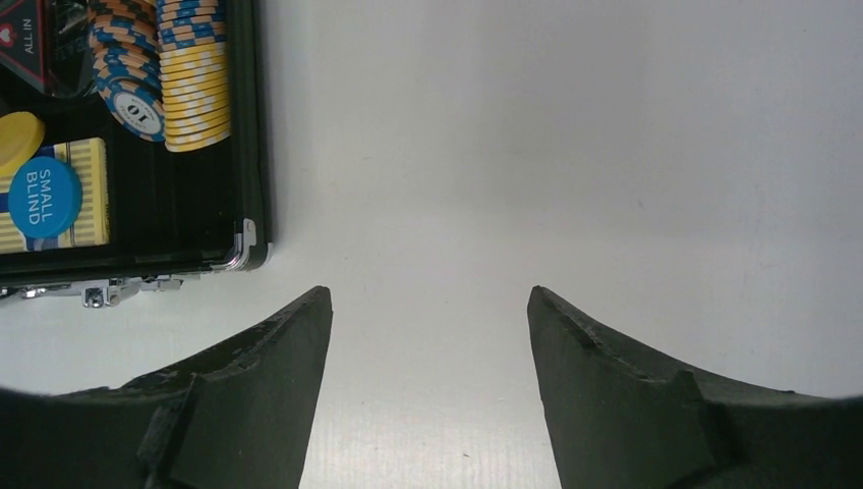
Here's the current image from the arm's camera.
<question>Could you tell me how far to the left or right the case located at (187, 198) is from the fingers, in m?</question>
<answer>About 0.143 meters to the left, I think.</answer>
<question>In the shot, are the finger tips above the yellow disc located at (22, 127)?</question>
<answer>No.</answer>
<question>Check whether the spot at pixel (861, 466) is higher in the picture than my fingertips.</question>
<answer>No.</answer>
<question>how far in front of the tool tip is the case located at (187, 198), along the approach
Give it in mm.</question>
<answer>The case located at (187, 198): 101 millimeters.</answer>
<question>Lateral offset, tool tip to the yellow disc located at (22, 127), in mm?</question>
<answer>Roughly 259 millimeters to the left.</answer>
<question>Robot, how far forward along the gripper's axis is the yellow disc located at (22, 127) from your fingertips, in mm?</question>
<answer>Close to 150 millimeters.</answer>
